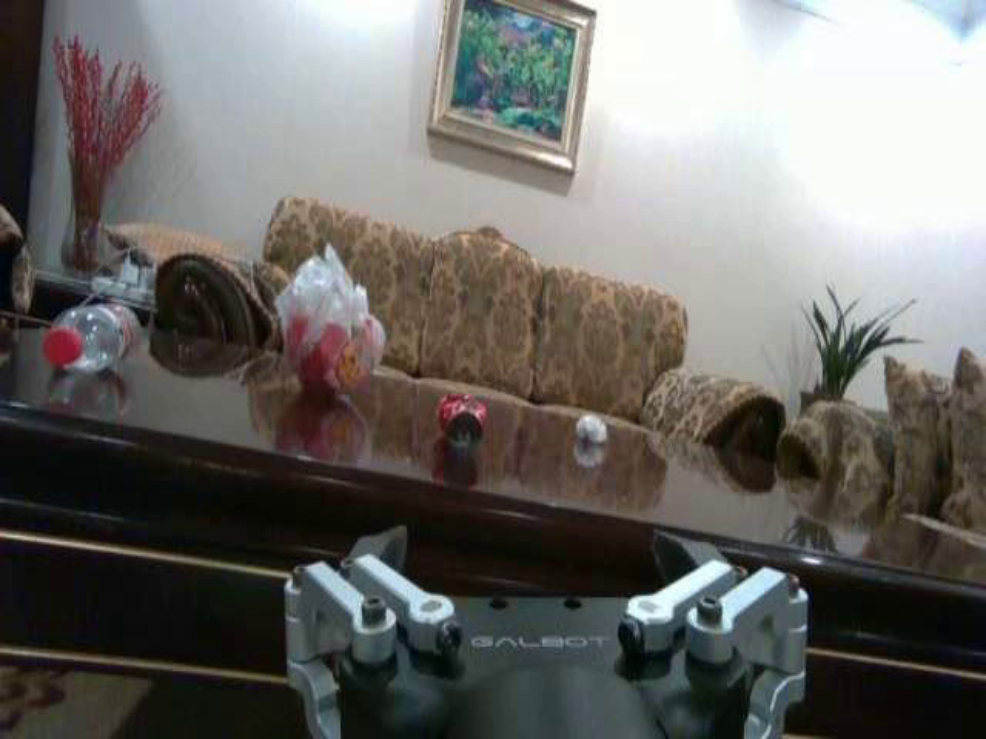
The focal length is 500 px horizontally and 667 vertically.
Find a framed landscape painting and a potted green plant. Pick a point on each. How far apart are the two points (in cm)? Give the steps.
Framed landscape painting: at (510, 74), depth ≈ 256.7 cm
Potted green plant: at (843, 347), depth ≈ 261.3 cm
Gap in the image plane ≈ 203.7 cm
Depth gap = 261.3 − 256.7 = 4.6 cm
Distance = √(gap in the image plane² + depth gap²) = √(203.7² + 4.6²) = 203.8 cm
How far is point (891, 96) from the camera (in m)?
2.831
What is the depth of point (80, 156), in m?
2.147
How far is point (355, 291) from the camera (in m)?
0.814
